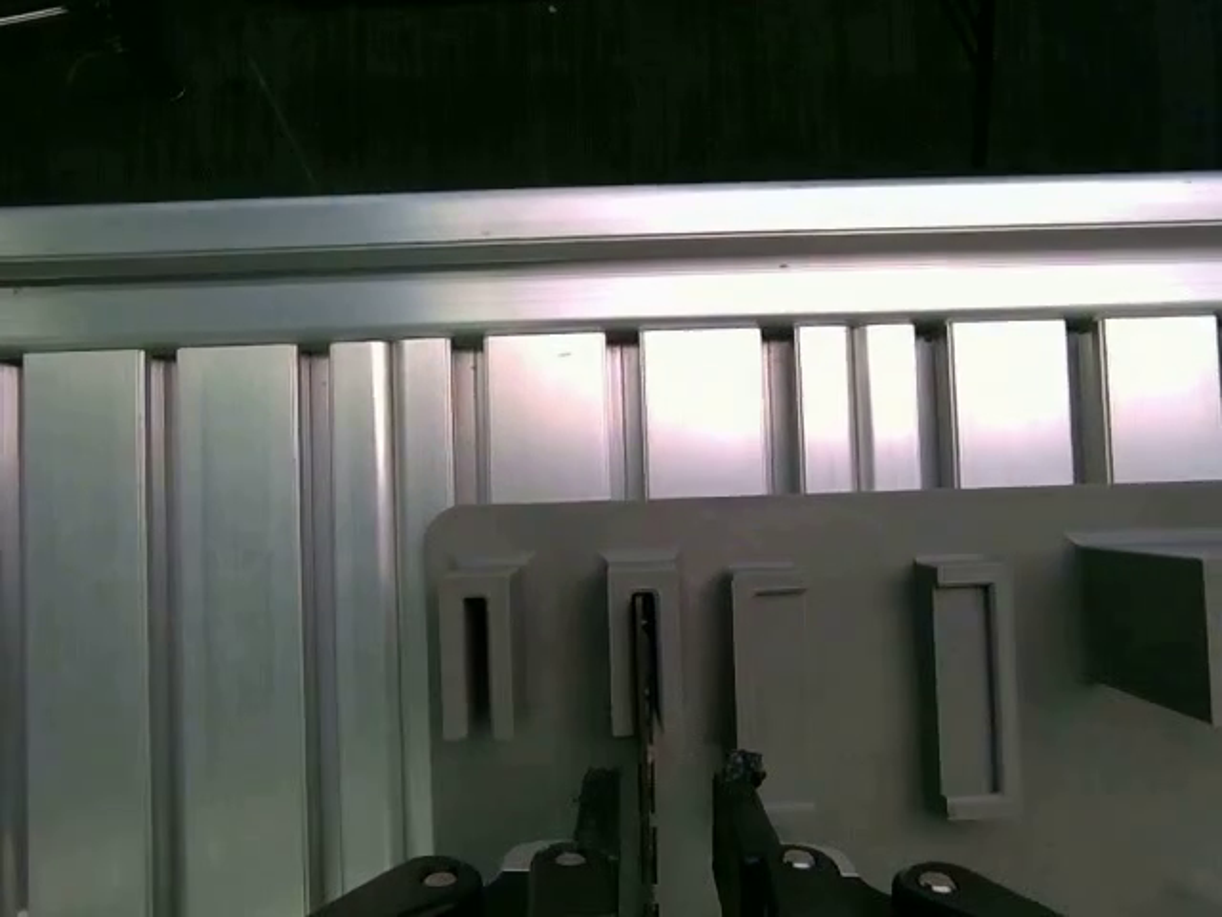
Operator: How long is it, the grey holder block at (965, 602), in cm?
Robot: roughly 6.0cm
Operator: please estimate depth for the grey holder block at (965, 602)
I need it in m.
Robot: roughly 0.176m
